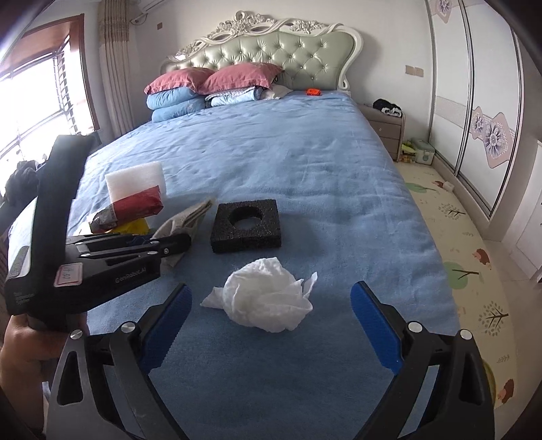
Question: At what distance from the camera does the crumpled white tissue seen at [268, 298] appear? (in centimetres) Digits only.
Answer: 11.8

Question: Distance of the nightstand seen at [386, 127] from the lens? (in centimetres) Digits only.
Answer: 131.8

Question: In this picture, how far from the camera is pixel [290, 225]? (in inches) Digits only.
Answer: 8.9

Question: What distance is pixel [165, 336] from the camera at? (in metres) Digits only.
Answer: 0.075

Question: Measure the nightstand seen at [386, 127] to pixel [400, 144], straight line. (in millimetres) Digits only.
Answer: 196

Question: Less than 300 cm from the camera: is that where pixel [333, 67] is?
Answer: yes

